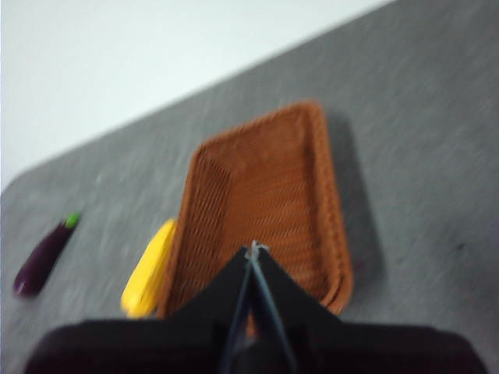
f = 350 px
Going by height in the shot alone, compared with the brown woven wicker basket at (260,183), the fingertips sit lower.
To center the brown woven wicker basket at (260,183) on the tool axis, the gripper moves 0.008 meters right and 0.094 meters down.
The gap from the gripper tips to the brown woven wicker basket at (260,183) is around 0.336 meters.
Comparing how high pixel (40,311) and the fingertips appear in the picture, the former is lower.
